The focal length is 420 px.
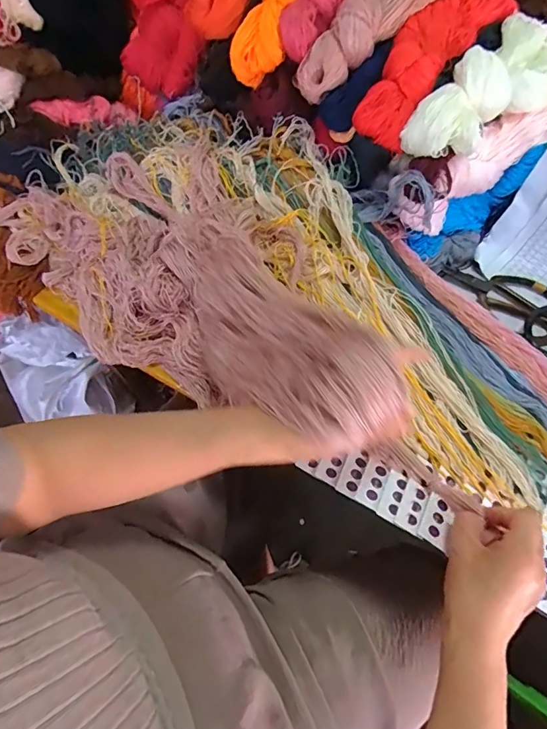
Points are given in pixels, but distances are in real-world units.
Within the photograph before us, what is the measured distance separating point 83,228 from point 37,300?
12.5cm

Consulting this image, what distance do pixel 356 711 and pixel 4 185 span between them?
31.43 inches

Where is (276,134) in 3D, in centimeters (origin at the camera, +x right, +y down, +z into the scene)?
(0.3, -32.0, 55.4)

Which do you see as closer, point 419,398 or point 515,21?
point 419,398

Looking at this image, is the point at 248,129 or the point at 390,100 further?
the point at 248,129

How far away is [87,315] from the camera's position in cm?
56.6

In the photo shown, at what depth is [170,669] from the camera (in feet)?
1.269

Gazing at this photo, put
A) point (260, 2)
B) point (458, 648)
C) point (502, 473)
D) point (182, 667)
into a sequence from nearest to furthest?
point (458, 648)
point (182, 667)
point (502, 473)
point (260, 2)

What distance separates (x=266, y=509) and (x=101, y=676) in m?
0.591

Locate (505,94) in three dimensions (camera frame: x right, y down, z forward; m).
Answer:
(0.272, -0.319, 0.473)

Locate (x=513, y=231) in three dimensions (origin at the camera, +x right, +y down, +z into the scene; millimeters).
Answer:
(331, -188, 576)

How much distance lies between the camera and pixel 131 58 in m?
0.619

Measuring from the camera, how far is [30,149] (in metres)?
0.595

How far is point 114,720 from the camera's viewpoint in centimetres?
26.5

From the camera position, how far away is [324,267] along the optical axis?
52.9cm

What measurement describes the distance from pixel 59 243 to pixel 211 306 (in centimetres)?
30.4

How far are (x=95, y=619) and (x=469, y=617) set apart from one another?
27.9 cm

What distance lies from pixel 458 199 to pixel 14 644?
617mm

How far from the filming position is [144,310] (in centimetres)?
54.1

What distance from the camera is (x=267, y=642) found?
46.0 cm

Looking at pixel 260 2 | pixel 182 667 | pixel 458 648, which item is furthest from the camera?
pixel 260 2

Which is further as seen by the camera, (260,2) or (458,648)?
(260,2)

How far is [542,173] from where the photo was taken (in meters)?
0.520
